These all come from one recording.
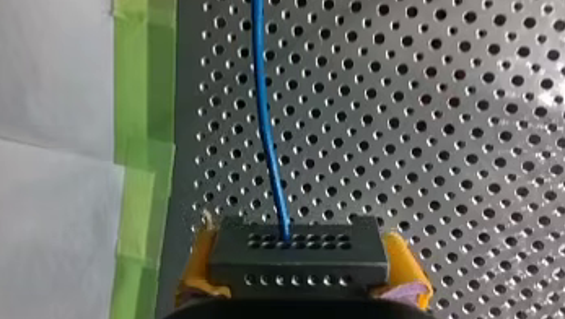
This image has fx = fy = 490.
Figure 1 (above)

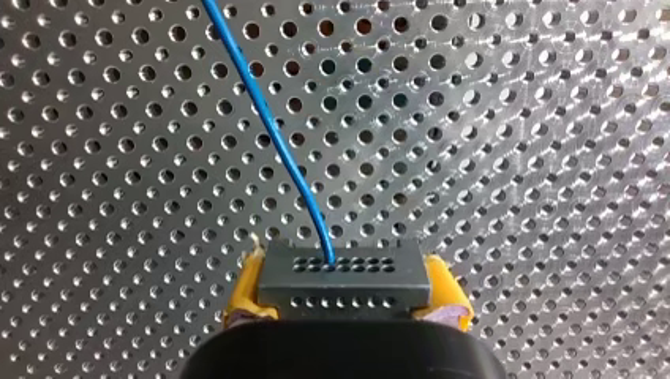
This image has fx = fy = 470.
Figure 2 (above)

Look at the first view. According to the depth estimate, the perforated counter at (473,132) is 0.364 meters from the camera.
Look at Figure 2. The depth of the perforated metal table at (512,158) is 0.284 meters.
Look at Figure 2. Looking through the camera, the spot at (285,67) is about 0.265 meters away.
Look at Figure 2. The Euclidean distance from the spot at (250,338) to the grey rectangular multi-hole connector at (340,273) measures 0.039 meters.
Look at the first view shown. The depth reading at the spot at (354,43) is 0.364 meters.
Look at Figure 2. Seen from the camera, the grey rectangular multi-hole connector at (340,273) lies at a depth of 0.116 meters.
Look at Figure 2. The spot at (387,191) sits 0.292 meters from the camera.
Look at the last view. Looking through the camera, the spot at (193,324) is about 0.329 meters away.
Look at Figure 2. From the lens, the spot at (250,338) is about 0.081 meters away.
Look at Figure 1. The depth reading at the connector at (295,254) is 0.115 meters.
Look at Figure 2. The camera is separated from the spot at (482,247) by 0.305 meters.
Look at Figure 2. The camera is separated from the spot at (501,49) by 0.260 meters.
